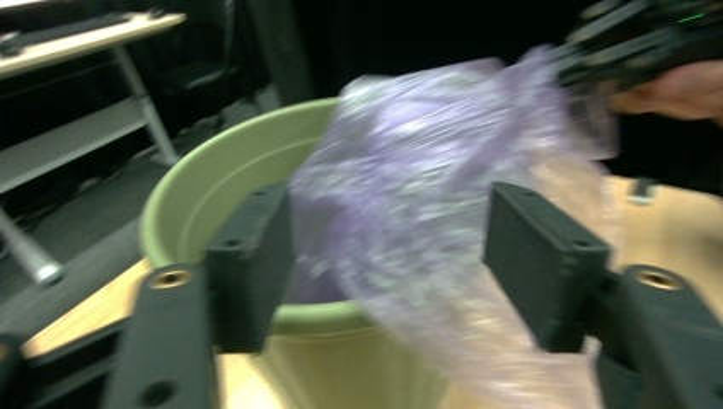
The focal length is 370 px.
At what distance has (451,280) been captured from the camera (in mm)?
158

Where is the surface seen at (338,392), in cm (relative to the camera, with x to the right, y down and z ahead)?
(-1.2, 9.5, 18.6)

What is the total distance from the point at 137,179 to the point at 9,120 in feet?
1.75

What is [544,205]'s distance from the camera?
0.09 metres

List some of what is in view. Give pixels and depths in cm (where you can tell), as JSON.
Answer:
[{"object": "bag", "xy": [427, 171]}, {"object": "green bin", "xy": [195, 195], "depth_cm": 25.5}]

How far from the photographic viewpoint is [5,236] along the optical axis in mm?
1478

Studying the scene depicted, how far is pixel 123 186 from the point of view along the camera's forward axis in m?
1.88

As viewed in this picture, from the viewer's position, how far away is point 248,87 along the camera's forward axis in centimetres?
211.6

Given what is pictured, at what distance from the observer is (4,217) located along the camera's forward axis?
1.48 meters

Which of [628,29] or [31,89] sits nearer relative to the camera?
[628,29]

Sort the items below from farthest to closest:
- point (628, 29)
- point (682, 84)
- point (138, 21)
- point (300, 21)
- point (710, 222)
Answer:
point (138, 21), point (300, 21), point (710, 222), point (628, 29), point (682, 84)

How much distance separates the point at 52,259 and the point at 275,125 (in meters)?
1.69

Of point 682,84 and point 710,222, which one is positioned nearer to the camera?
point 682,84

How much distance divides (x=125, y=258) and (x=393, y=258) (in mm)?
1608

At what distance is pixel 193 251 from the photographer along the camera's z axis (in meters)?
0.24

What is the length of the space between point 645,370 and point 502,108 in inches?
7.52

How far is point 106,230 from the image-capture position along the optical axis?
1.60m

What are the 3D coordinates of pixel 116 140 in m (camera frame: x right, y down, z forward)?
(-1.292, -0.339, 1.939)
